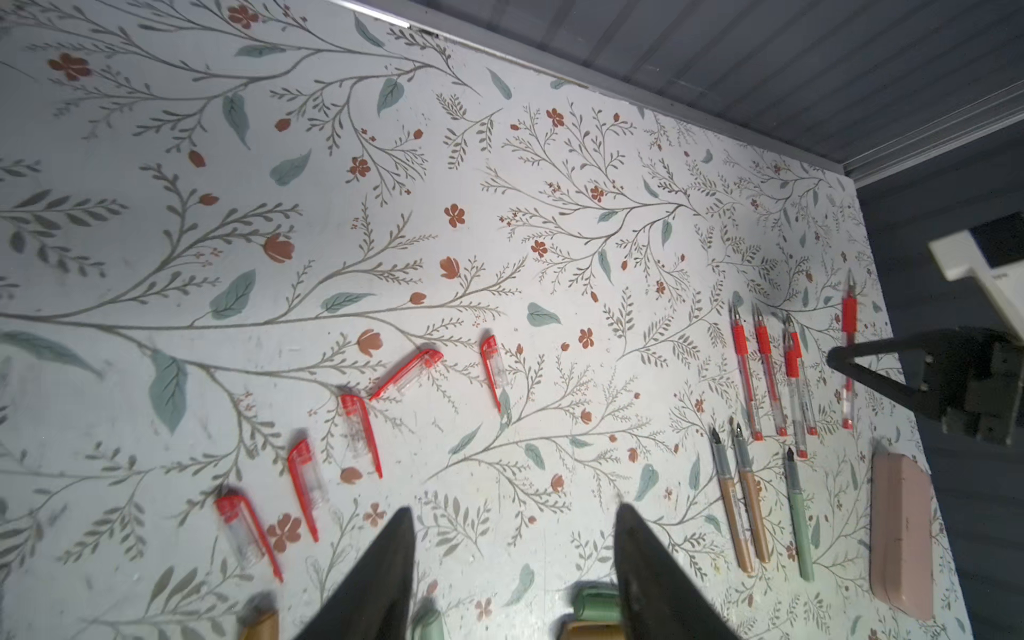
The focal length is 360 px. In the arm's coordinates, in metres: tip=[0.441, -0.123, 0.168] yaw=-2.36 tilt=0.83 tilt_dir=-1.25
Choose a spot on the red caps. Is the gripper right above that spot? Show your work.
Red caps: pixel (406, 374)
Going straight down, the gripper lands at: (407, 464)
Offset right in the picture: about -0.005 m
Offset up in the picture: about 0.052 m
Picture right, in the arm's axes = (cos(yaw), sin(yaw)) = (cos(-2.36), sin(-2.36)) = (-0.710, -0.704)
Picture up, in the arm's axes = (-sin(yaw), cos(yaw)) = (0.704, -0.710)
Move = offset right * picture right + offset up * picture up = -0.005 * (-0.710, -0.704) + 0.052 * (0.704, -0.710) = (0.040, -0.033) m
New position = tip + move = (0.441, -0.123) + (0.040, -0.033) = (0.481, -0.156) m
Distance to move = sqrt(0.040^2 + (-0.033)^2) = 0.052 m
Lined up (within 0.02 m)? 0.052 >= 0.02, so no
